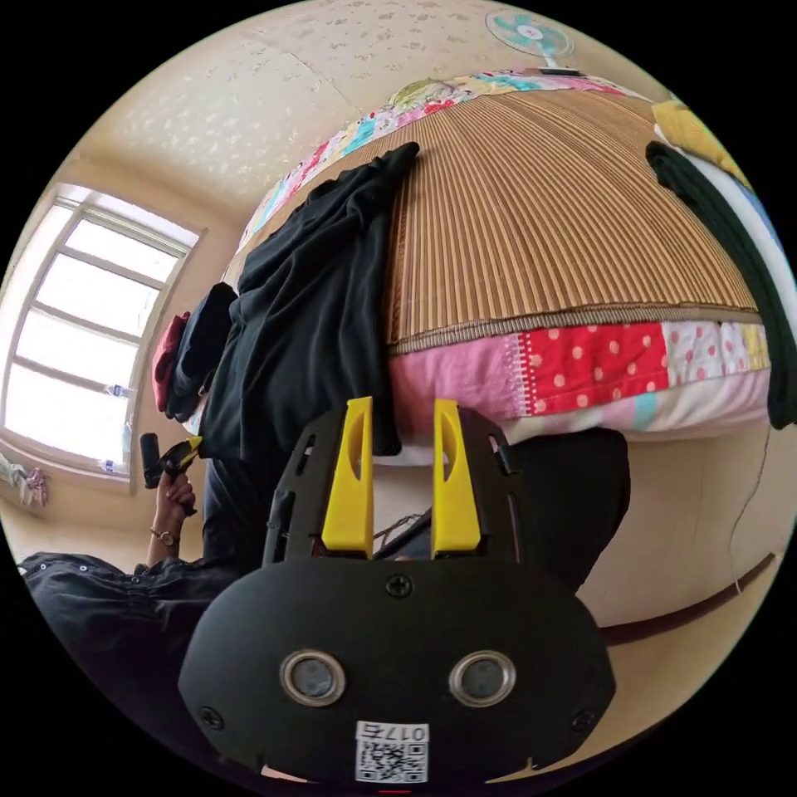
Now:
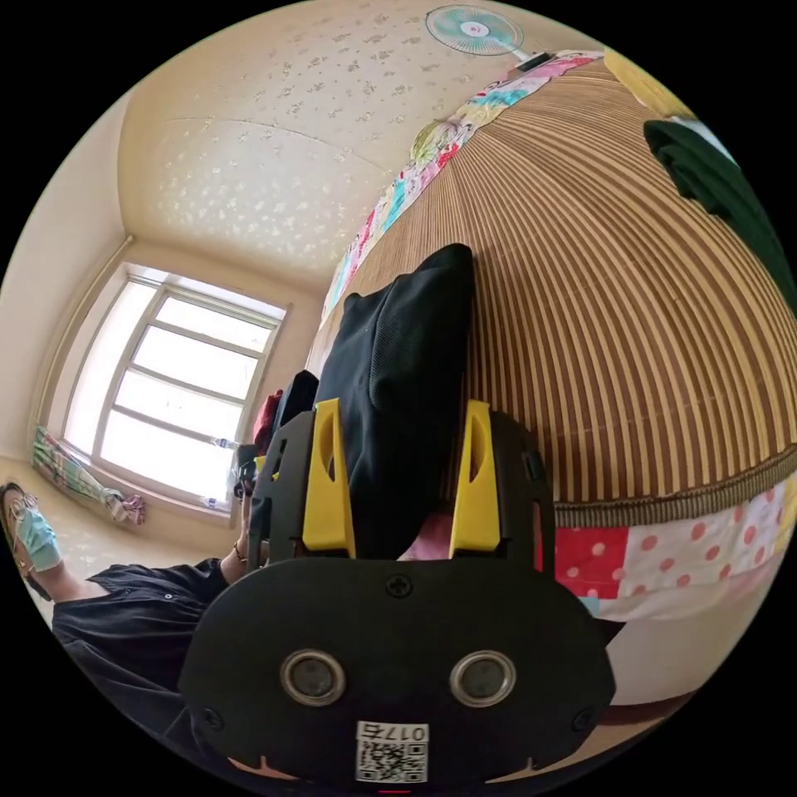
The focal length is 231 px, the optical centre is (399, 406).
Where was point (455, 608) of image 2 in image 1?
on the gripper
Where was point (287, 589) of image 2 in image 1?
on the gripper
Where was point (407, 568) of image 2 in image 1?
on the gripper
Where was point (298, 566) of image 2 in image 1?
on the gripper
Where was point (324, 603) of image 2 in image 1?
on the gripper
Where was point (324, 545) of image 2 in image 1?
on the gripper
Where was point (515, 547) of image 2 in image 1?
on the gripper
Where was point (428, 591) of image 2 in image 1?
on the gripper
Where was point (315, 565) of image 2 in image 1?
on the gripper
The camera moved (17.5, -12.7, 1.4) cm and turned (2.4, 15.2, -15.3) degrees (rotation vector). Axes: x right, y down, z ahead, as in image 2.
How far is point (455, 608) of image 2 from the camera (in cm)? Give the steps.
In image 1: it moves with the camera, so can't triangulate
Estimated depth ≈ 3.9 cm
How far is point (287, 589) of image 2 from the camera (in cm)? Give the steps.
In image 1: it moves with the camera, so can't triangulate
Estimated depth ≈ 4.1 cm
